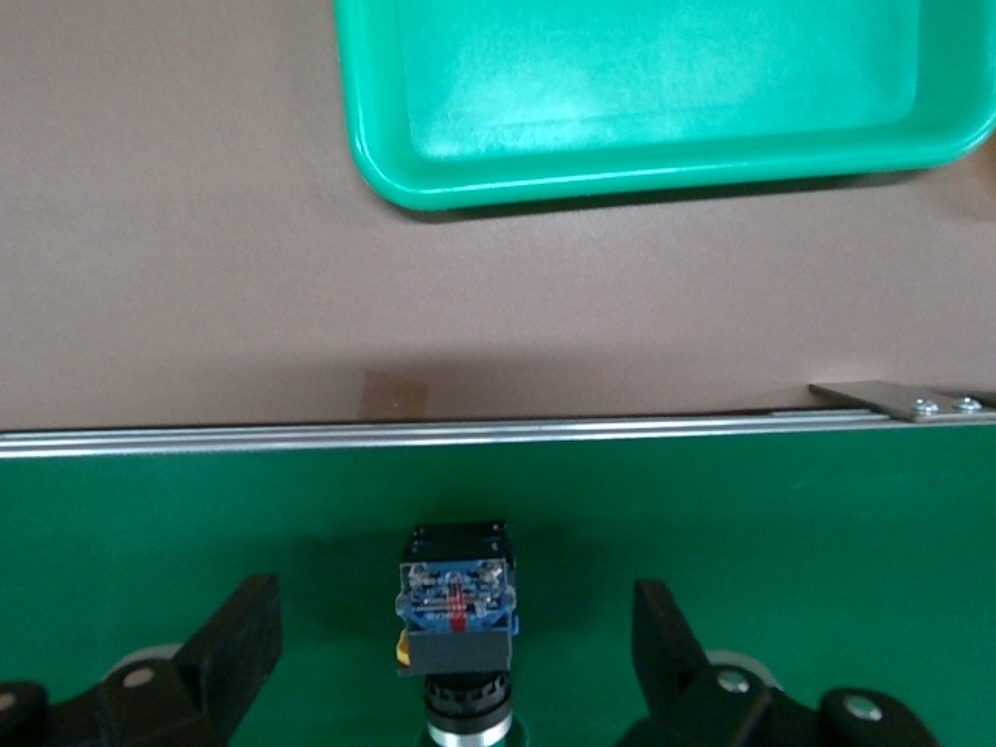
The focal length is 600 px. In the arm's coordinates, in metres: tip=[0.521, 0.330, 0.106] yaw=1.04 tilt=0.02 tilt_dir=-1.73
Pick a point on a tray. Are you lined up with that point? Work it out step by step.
Tray: at (509, 100)
Where the gripper would land: (465, 577)
Offset right in the picture ~ 0.015 m
Offset up in the picture ~ 0.162 m
Picture right, in the arm's axes = (cos(yaw), sin(yaw)) = (cos(1.04), sin(1.04)) = (0.506, 0.862)
Picture up, in the arm's axes = (-sin(yaw), cos(yaw)) = (-0.862, 0.506)
Move = offset right * picture right + offset up * picture up = 0.015 * (0.506, 0.862) + 0.162 * (-0.862, 0.506) = (-0.132, 0.095) m
Goal = tip + move = (0.521, 0.330) + (-0.132, 0.095) = (0.389, 0.425) m
Length of the move = sqrt((-0.132)**2 + 0.095**2) = 0.163 m
Lined up (within 0.02 m)? 0.163 >= 0.02, so no
